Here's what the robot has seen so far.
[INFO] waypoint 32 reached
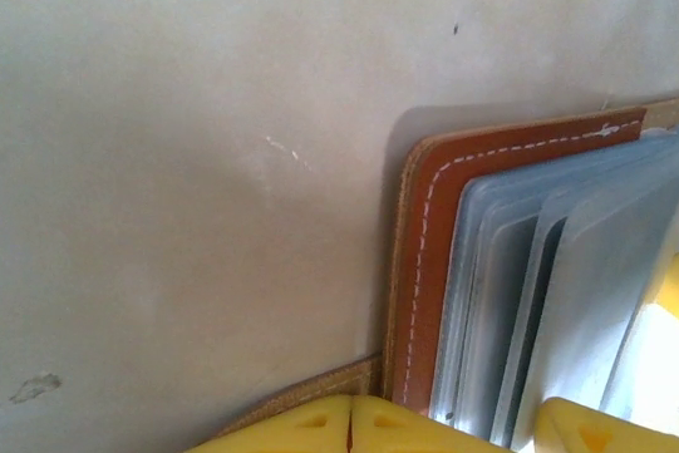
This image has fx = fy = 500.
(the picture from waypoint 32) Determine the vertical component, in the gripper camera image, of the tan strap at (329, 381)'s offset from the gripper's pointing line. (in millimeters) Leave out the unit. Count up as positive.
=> +12
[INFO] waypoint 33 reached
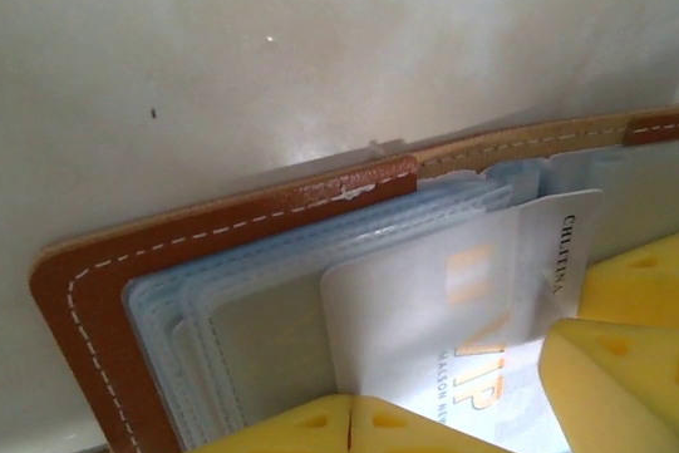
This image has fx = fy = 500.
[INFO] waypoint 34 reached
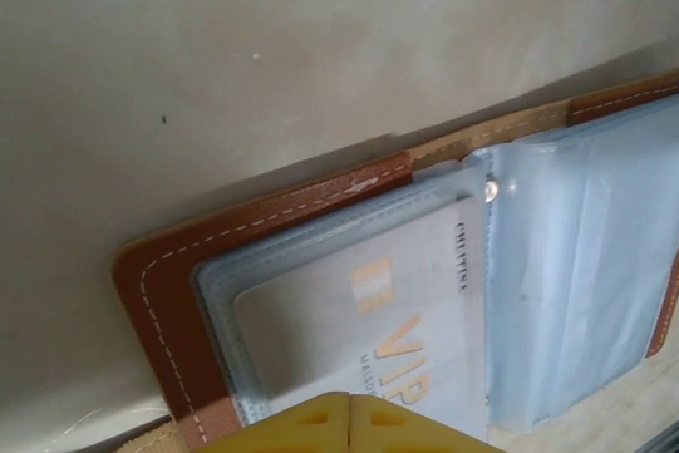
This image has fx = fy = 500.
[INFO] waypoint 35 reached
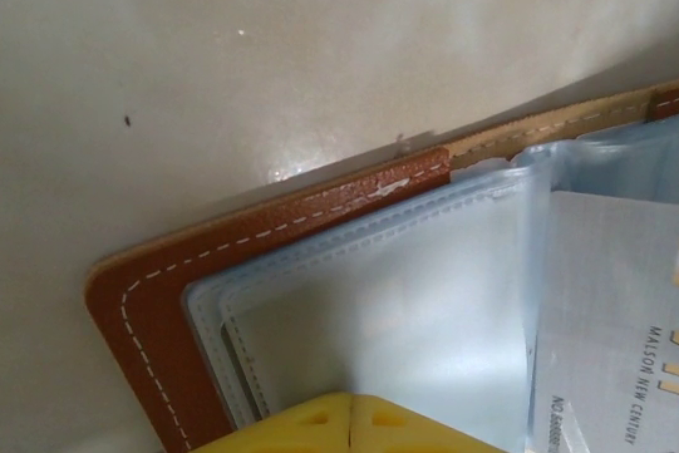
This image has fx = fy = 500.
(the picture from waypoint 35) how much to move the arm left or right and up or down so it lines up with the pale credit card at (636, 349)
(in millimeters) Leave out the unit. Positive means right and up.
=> [+55, +12]
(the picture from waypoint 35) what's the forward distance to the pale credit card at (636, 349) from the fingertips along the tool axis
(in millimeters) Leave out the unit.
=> 6
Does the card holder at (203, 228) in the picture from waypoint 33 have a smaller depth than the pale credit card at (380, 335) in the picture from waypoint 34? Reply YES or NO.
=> YES.
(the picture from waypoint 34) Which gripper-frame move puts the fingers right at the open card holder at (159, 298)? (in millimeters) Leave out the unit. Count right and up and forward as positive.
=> [-32, +27, +1]
